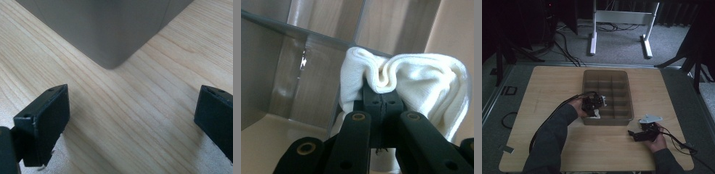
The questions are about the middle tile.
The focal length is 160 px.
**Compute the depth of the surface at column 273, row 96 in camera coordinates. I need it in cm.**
13.5 centimetres

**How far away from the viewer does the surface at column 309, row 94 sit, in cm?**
13.5 centimetres

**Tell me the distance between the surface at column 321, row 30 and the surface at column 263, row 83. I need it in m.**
0.060 metres

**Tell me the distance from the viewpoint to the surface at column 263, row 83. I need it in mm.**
119 millimetres

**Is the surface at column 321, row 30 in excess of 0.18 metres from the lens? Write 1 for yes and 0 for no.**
0

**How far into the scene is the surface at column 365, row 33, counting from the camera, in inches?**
5.0 inches

